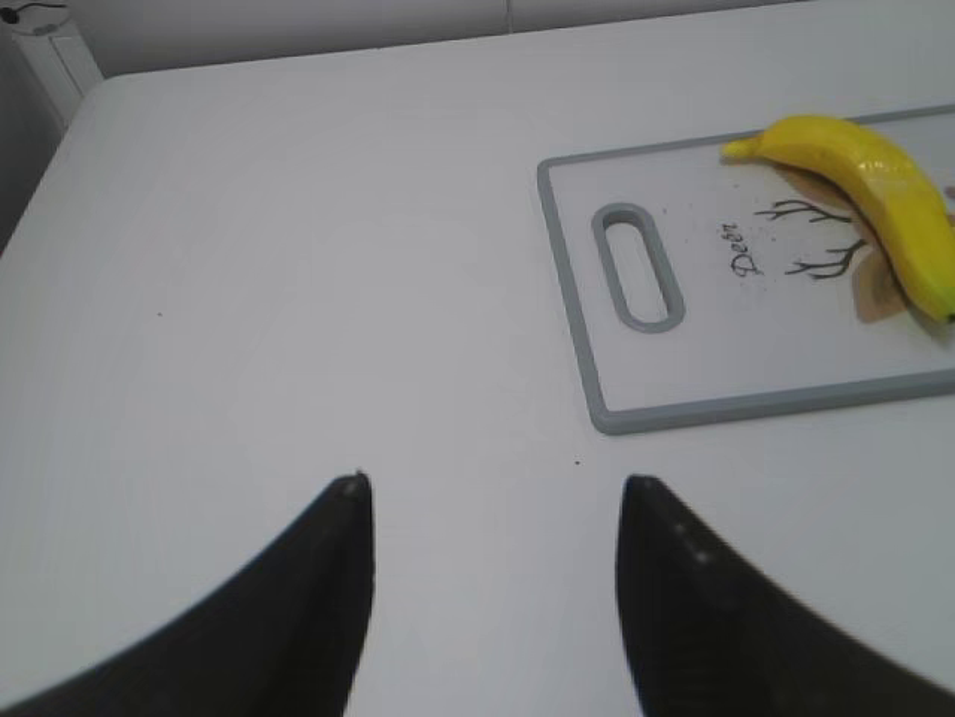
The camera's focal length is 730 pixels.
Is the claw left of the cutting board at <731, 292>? Yes
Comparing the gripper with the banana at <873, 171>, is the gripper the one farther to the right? No
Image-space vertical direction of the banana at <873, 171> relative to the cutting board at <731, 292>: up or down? Up
